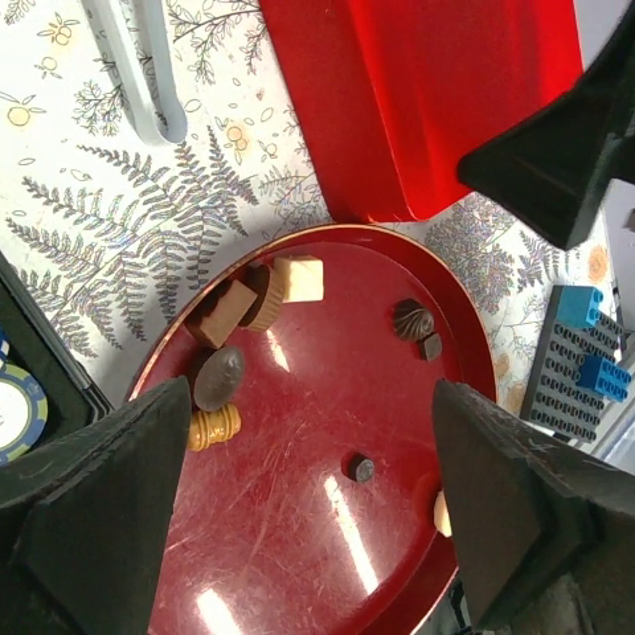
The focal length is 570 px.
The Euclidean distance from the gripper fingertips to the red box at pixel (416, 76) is 206 millimetres.
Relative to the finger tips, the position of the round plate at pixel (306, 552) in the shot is lower.
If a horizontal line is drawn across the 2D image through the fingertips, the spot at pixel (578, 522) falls below it.
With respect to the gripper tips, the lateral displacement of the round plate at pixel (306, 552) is 9 millimetres to the left.
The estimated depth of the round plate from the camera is 368 millimetres.
